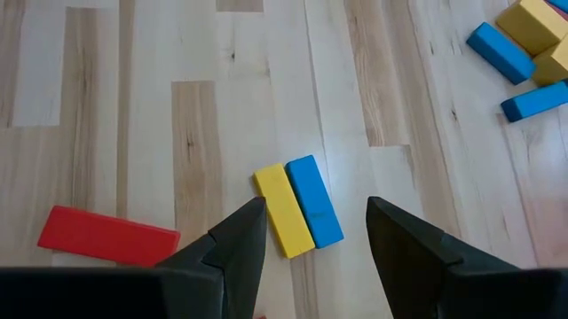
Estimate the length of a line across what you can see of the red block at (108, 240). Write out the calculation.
True size ~ 2.9 cm
Endpoints: (105, 258), (113, 217)
Apparent size = sqrt((113 - 105)**2 + (258 - 217)**2) = 42 px
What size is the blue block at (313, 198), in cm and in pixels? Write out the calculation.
True size ~ 7.4 cm
Endpoints: (298, 159), (330, 244)
Apparent size = sqrt((330 - 298)**2 + (244 - 159)**2) = 91 px
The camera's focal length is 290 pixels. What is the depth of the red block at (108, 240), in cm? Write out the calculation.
Depth = focal length * true size / apparent size = 290 * 2.9 / 42 = 20.0 cm
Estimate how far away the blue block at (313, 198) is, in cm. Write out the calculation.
Depth = focal length * true size / apparent size = 290 * 7.4 / 91 = 23.6 cm
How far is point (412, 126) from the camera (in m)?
0.287
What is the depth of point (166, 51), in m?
0.259
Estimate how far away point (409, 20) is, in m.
0.316
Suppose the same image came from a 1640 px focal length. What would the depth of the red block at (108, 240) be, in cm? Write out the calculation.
Depth = focal length * true size / apparent size = 1640 * 2.9 / 42 = 113.2 cm
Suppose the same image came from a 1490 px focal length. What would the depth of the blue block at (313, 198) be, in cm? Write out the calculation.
Depth = focal length * true size / apparent size = 1490 * 7.4 / 91 = 121.2 cm
